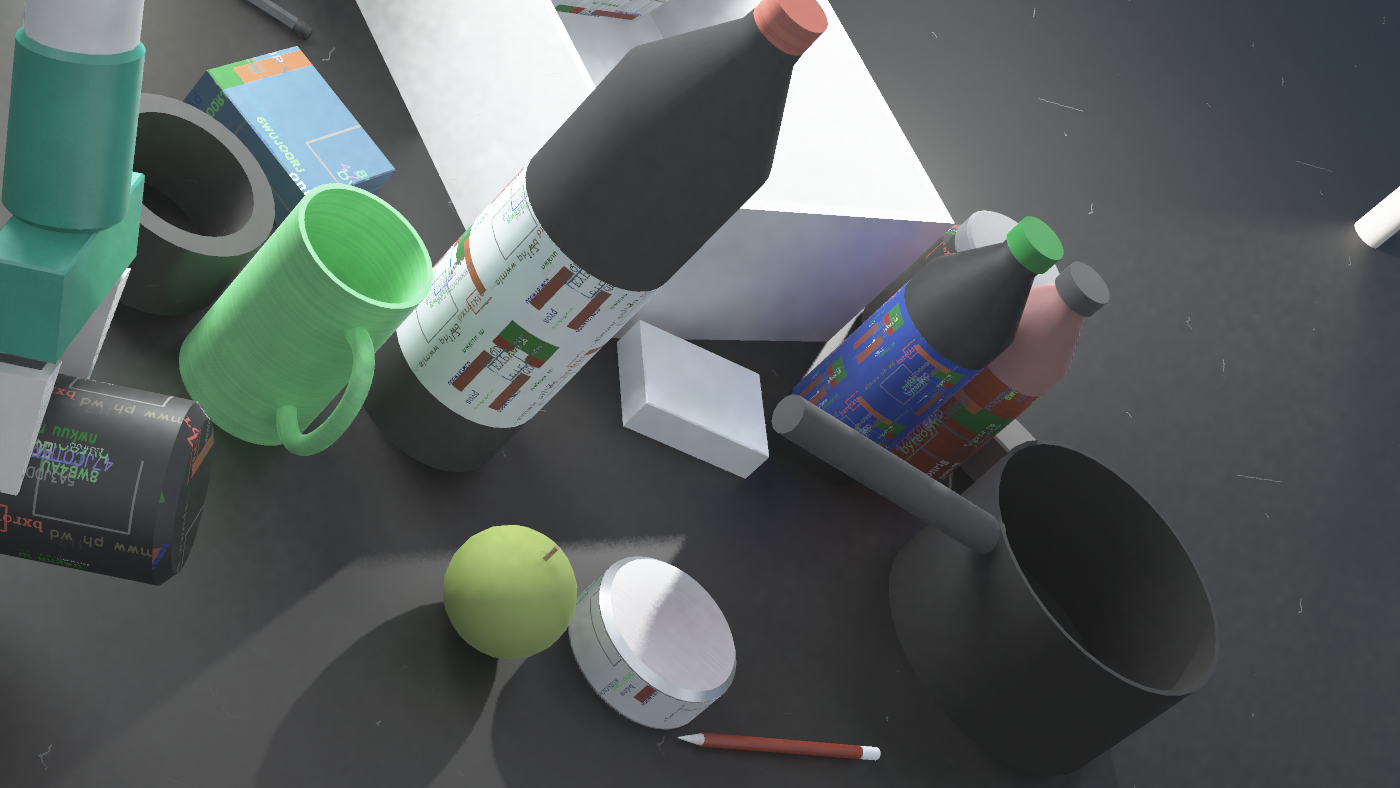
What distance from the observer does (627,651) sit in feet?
4.242

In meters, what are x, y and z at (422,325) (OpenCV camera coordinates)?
(-0.136, -0.034, 1.301)

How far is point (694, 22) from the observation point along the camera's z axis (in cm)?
169.9

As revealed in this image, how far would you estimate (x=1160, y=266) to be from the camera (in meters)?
1.973

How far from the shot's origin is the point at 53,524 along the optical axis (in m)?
1.037

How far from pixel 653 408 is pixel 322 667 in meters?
0.301

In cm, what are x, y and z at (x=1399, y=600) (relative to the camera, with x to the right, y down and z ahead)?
(50.0, 14.8, 189.5)

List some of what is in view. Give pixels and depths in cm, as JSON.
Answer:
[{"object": "box", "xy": [291, 126], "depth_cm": 138.2}]

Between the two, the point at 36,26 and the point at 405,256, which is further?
the point at 405,256

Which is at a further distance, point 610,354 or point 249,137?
point 610,354

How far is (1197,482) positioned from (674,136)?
28.86 inches

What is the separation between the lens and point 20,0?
1.352 metres

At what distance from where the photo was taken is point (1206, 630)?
1.530 metres

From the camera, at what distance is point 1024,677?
144.8 centimetres

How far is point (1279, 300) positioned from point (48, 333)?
1.286 meters

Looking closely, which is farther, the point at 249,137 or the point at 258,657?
the point at 249,137

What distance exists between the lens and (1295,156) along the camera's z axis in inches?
88.71

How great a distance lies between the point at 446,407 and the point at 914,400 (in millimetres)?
309
